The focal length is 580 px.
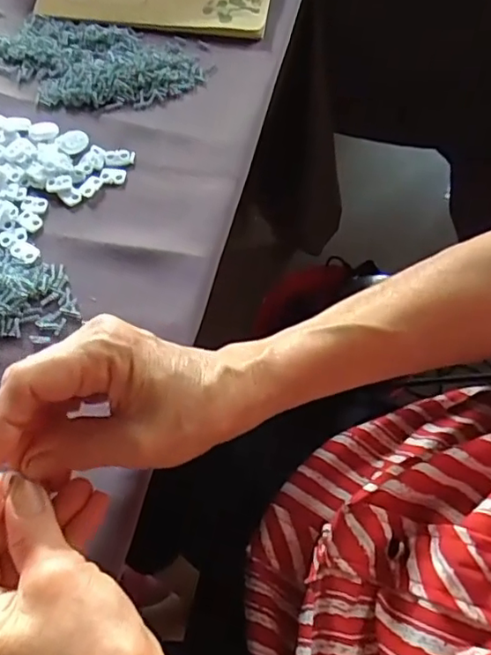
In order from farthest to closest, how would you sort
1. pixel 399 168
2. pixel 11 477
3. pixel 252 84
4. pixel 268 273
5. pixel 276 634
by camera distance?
pixel 399 168
pixel 268 273
pixel 252 84
pixel 276 634
pixel 11 477

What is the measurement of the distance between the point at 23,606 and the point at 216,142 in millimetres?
329

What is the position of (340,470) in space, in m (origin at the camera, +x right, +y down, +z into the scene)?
(0.062, 0.095, 0.405)

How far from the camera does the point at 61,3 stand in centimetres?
49.5

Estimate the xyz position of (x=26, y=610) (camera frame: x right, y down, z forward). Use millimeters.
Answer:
(-77, 98, 203)

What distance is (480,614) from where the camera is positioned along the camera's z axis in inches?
10.48

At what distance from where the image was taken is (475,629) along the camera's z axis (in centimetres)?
26.8

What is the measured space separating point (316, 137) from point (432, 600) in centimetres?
58.8

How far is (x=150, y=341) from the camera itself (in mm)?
255

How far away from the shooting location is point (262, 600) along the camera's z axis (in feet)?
1.21

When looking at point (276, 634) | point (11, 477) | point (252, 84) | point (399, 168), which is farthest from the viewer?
point (399, 168)

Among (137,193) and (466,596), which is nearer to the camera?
(466,596)

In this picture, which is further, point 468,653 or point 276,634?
point 276,634

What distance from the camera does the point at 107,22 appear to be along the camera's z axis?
48.4 cm

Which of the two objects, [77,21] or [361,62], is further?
[361,62]

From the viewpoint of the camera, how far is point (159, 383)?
24.4cm

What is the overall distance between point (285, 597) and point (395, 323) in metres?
0.20

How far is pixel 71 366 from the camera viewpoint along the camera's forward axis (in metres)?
0.23

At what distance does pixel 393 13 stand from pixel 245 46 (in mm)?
168

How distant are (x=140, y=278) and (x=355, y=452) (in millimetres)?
187

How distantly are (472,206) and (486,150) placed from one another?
102 mm

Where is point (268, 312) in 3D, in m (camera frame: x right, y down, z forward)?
(0.038, -0.029, 1.051)

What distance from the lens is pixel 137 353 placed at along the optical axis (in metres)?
0.24
